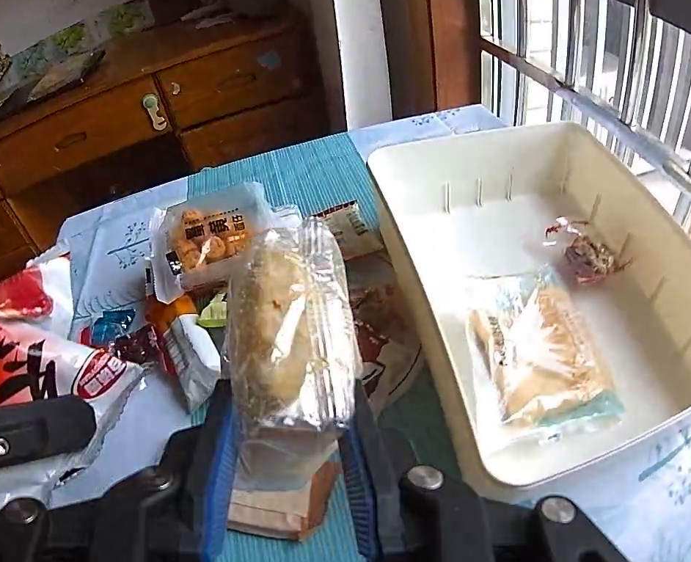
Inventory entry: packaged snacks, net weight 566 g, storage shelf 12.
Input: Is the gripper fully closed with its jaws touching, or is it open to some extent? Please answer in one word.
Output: Open
Input: Quick one: depth of the surface at x=182, y=456?
Output: 7.5 cm
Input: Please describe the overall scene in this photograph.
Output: A gripper with black and blue jaws is holding a clear-wrapped food item above a table covered with a pale blue patterned cloth and a teal runner. Various packaged snacks lie on the table, and a cream-coloured container to the right holds two wrapped items. A wooden cabinet with drawers stands in the background, and a barred window is on the right.
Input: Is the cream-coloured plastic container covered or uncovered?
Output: The cream-coloured container is uncovered, and its interior is visible.
Input: Give me the range from the camera to the flat packet at pixel x=543, y=357.
Output: 30.6 cm
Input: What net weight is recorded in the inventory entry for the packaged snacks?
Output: The recorded net weight is 566 g.
